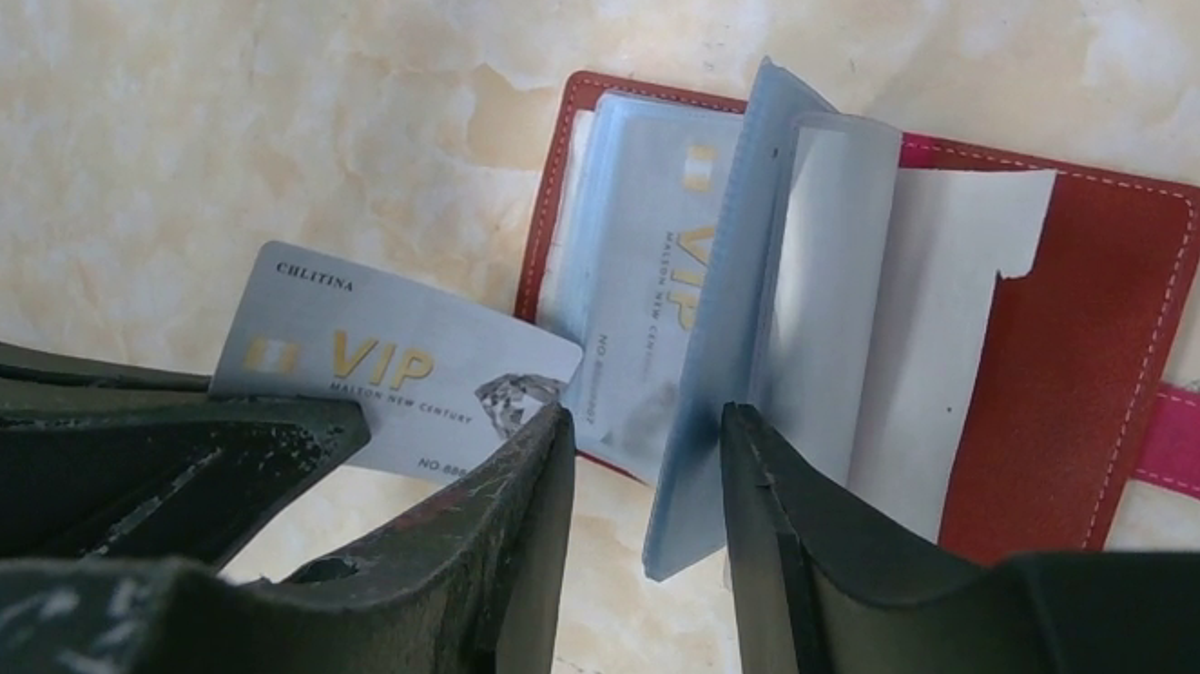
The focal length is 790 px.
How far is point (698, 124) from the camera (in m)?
0.195
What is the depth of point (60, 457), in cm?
15.2
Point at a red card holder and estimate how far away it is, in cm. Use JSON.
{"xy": [1079, 423], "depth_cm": 17.2}
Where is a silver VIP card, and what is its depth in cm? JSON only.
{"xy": [347, 332], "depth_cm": 19.3}
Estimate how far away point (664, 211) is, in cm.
19.8
